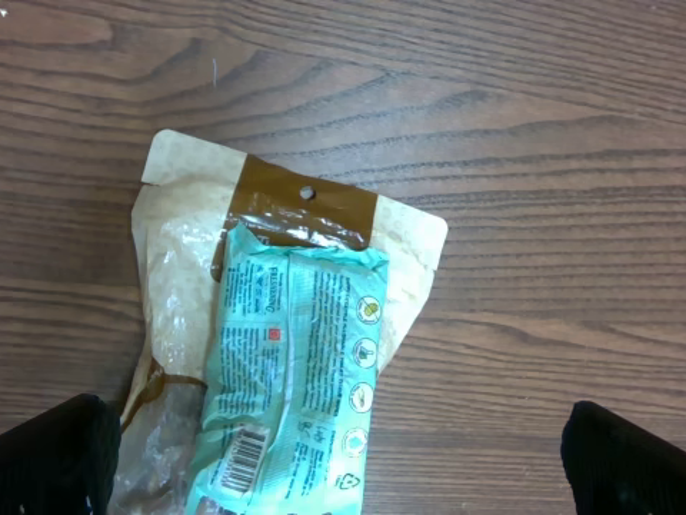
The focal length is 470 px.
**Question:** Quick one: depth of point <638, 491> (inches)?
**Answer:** About 2.9in

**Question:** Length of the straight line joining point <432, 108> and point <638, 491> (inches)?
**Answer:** About 8.0in

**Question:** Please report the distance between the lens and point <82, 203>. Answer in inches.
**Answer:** About 8.5in

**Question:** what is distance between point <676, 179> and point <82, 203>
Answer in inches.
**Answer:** About 12.9in

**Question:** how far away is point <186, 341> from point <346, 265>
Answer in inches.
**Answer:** About 3.1in

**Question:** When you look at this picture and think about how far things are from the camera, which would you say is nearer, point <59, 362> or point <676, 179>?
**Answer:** Point <59, 362>

